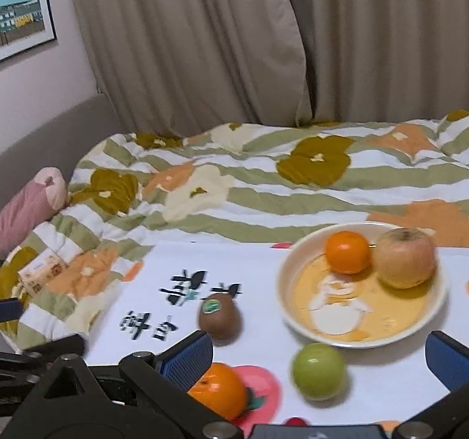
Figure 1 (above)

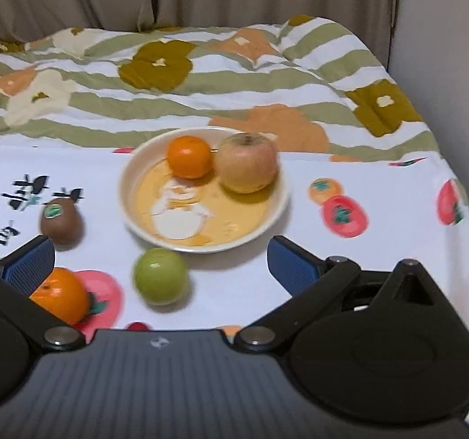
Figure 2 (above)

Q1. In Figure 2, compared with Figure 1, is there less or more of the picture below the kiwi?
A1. More.

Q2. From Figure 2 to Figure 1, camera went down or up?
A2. Up.

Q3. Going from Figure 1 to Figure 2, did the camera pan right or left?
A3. Right.

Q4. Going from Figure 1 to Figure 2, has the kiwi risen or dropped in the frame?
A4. Risen.

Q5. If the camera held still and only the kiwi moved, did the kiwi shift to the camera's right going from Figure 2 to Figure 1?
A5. Yes.

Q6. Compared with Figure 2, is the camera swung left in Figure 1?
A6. Yes.

